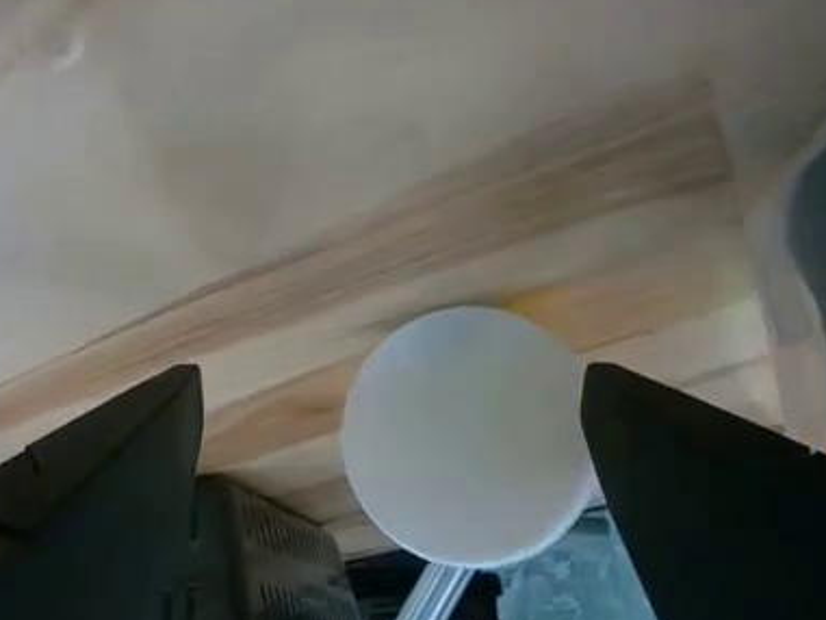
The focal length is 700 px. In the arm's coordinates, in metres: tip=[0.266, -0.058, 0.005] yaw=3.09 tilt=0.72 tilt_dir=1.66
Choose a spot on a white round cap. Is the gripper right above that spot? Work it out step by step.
White round cap: pixel (469, 434)
Where the gripper would land: (378, 274)
Error right in the picture ≈ 0.013 m
Error up in the picture ≈ -0.015 m
Picture right, in the arm's axes = (cos(yaw), sin(yaw)) = (cos(3.09), sin(3.09)) = (-0.999, 0.052)
Picture up, in the arm's axes = (-sin(yaw), cos(yaw)) = (-0.052, -0.999)
Move = error right × picture right + error up × picture up = 0.013 × (-0.999, 0.052) + (-0.015) × (-0.052, -0.999) = (-0.012, 0.016) m
New position = tip + move = (0.266, -0.058) + (-0.012, 0.016) = (0.254, -0.042) m
Distance to move = √((-0.012)² + 0.016²) = 0.02000 m
Lined up (within 0.02 m)? 0.02000 ≥ 0.02, so no
